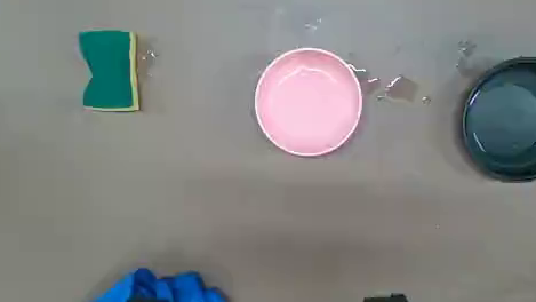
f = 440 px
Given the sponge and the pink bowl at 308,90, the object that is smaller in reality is the sponge.
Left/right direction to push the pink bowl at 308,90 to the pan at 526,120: right.
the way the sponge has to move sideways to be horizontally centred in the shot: right.
